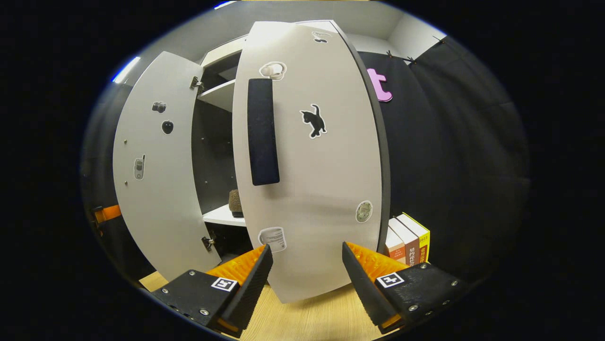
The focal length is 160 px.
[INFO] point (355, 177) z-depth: 24.6 cm.
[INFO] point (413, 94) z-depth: 62.3 cm.
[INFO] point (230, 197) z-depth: 38.5 cm.
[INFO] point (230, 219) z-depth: 36.7 cm.
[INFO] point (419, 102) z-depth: 61.3 cm.
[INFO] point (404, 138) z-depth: 65.7 cm.
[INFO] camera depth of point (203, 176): 42.7 cm.
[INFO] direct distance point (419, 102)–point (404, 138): 33.1 cm.
